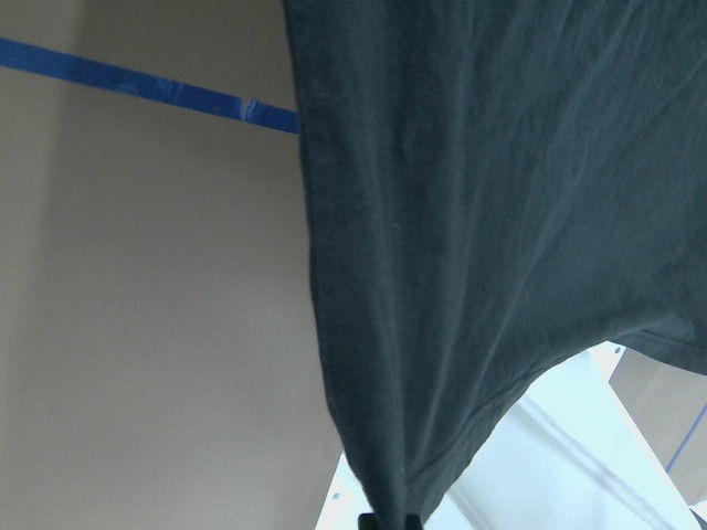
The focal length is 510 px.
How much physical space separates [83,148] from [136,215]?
3.5 cm

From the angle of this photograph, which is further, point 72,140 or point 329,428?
point 329,428

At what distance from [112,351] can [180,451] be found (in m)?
0.08

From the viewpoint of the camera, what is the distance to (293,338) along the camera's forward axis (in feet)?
0.98

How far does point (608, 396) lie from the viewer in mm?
337

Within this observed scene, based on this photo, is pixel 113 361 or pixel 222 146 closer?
pixel 222 146

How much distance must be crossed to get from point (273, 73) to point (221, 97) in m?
0.03

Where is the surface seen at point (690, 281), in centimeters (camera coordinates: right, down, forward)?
(26.4, 1.0, 40.1)

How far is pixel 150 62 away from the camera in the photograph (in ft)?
0.68

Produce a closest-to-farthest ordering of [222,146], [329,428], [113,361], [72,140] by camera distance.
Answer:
[72,140] → [222,146] → [113,361] → [329,428]

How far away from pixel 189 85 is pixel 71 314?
118 millimetres

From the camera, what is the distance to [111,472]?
0.28 m

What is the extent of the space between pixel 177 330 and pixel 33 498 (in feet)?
0.39

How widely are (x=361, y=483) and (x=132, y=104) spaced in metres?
0.17

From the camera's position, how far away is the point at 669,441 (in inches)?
23.23

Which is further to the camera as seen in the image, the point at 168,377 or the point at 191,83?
the point at 168,377

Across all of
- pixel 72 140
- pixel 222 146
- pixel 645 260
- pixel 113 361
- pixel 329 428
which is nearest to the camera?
pixel 72 140

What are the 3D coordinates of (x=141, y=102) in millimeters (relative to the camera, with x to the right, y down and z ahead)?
(-88, -69, 212)

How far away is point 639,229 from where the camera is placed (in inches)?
14.42

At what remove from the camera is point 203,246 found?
0.25 meters

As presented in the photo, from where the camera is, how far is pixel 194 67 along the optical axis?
21.5cm

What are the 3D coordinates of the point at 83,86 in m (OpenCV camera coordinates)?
(-0.106, -0.071, 0.201)

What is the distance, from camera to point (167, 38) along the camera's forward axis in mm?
206
